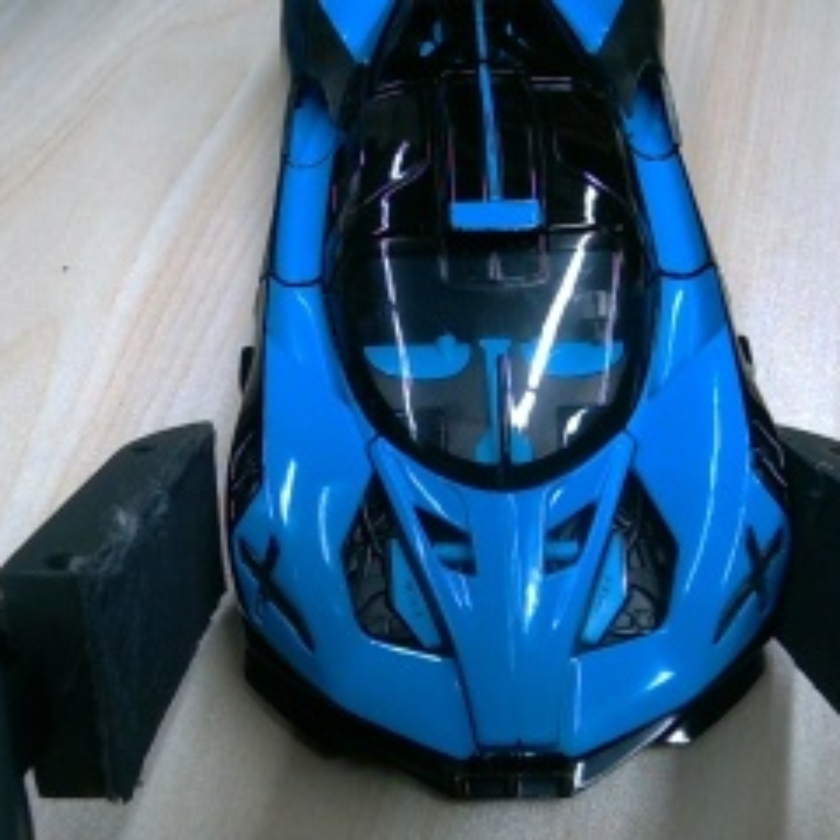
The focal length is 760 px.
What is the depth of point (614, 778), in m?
0.095
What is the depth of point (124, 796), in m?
0.069
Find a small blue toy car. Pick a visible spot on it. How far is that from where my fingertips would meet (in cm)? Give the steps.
Where the fingertips would meet: at (481, 463), depth: about 11.2 cm
Small blue toy car: at (509, 526), depth: about 7.6 cm
Ahead = object depth - fingertip depth = 7.6 - 11.2 = -3.6 cm
Right of the fingertips: about -0.1 cm
Down from the fingertips: about 0.4 cm
Distance = sqrt(ahead^2 + right^2 + down^2) = sqrt((-3.6)^2 + (-0.1)^2 + 0.4^2) = 3.6 cm
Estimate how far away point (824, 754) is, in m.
0.095
